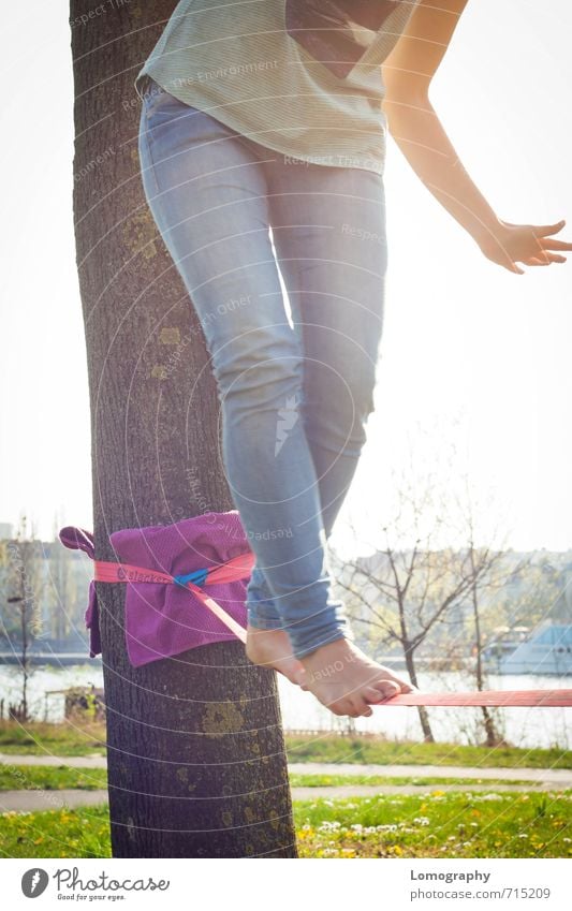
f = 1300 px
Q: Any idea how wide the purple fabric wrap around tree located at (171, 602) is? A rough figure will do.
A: The purple fabric wrap around tree located at (171, 602) measures 0.3m across.
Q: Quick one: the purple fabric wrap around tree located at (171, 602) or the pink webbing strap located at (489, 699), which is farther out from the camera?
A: Of the pair the pink webbing strap located at (489, 699) and the purple fabric wrap around tree located at (171, 602), the one farther out is the purple fabric wrap around tree.
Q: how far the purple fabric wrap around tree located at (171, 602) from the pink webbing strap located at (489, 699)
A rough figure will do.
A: The distance from the purple fabric wrap around tree located at (171, 602) to the pink webbing strap located at (489, 699) is 0.6m.
